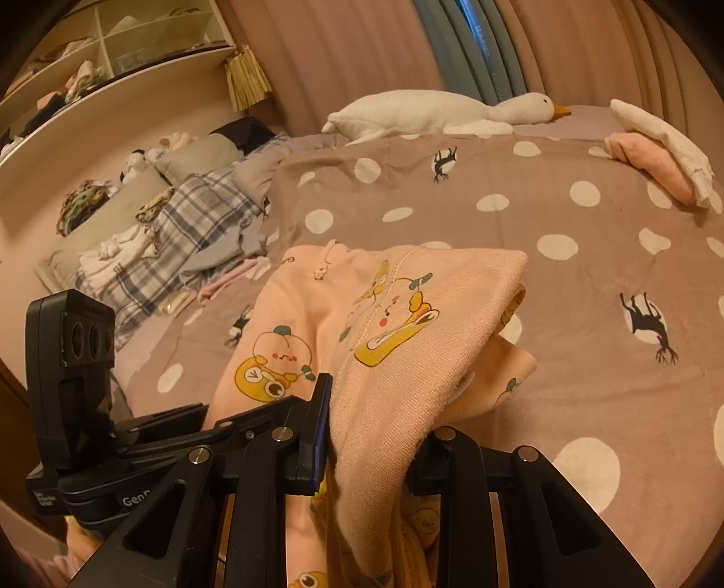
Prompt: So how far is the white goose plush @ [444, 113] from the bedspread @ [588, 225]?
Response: 52.3 cm

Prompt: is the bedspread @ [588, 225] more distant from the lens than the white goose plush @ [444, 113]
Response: no

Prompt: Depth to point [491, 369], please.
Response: 9.8 cm

